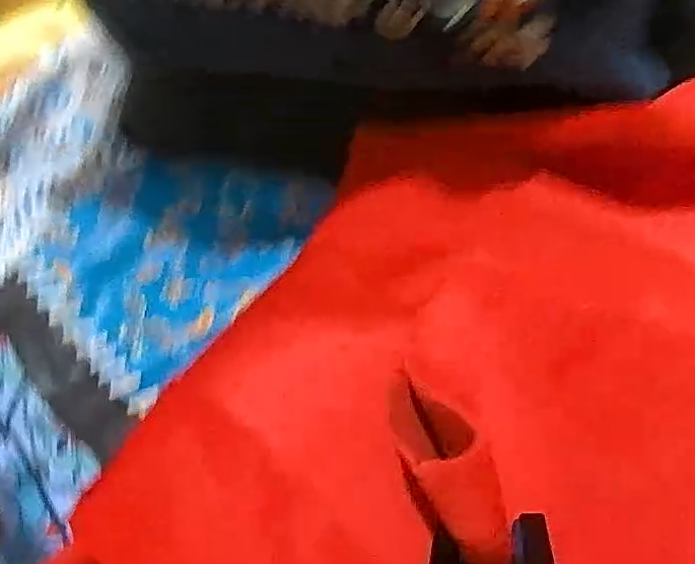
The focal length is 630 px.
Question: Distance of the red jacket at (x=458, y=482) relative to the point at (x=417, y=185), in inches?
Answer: ~4.6in.

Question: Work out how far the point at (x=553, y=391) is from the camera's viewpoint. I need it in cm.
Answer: ~14.1cm.

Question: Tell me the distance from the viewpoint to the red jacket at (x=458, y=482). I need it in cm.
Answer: ~12.2cm.

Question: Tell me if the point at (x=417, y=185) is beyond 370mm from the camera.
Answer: No.

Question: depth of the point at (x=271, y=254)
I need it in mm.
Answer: ~250mm.

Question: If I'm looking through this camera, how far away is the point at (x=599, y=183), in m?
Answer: ~0.185m.

